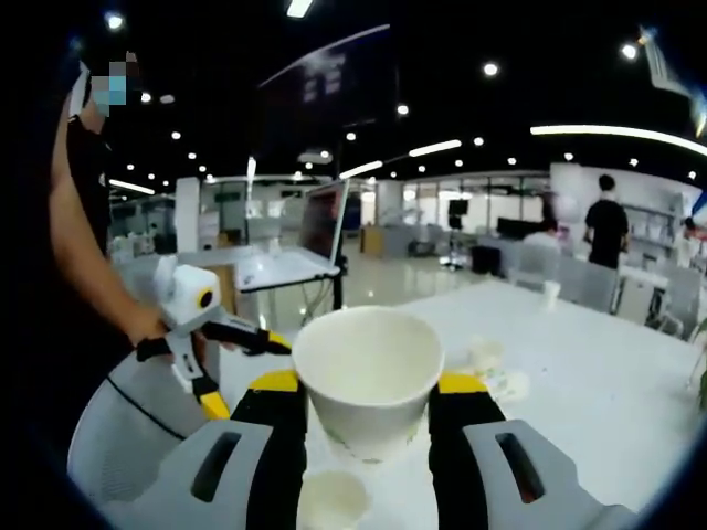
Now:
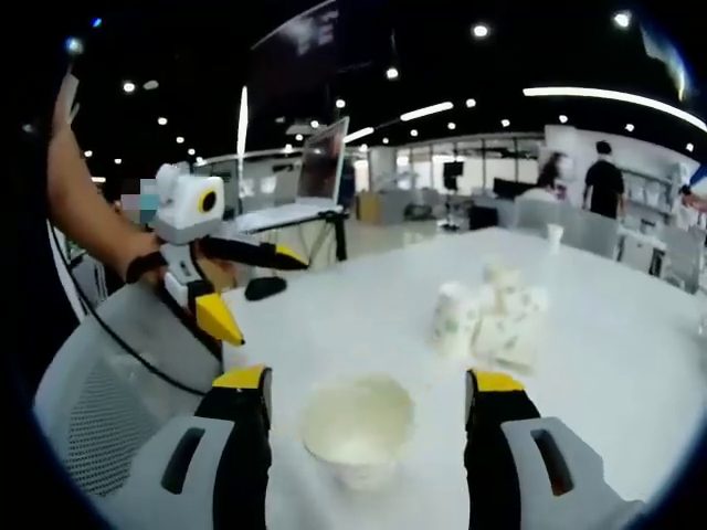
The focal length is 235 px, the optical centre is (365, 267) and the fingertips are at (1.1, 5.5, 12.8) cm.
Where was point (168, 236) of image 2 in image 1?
[171, 326]
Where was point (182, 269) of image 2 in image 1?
[186, 363]
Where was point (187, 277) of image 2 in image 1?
[190, 373]
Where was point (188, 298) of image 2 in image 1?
[193, 392]
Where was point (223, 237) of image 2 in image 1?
[221, 322]
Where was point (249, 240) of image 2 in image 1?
[246, 327]
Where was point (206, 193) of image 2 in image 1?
[203, 292]
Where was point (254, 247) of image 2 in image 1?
[250, 334]
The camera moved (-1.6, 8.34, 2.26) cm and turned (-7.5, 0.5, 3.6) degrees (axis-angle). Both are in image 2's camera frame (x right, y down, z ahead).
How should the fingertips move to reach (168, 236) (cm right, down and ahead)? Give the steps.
In image 1: (171, 326)
Lens distortion: too large to triangulate
Depth by eye ≈ 16.6 cm
Right of the camera ≈ -19.2 cm
Down from the camera ≈ -3.0 cm
Offset = (right, down, depth) − fingertips = (-19.2, -3.0, 16.6) − (1.1, 5.5, 12.8) = (-20.3, -8.5, 3.8) cm
Between the fingers? no
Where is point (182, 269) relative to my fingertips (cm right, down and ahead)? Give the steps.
In image 1: (186, 363)
Lens distortion: too large to triangulate
Depth by eye ≈ 15.8 cm
Right of the camera ≈ -15.9 cm
Down from the camera ≈ 0.2 cm
Offset = (right, down, depth) − fingertips = (-15.9, 0.2, 15.8) − (1.1, 5.5, 12.8) = (-17.0, -5.3, 3.0) cm
Between the fingers? no
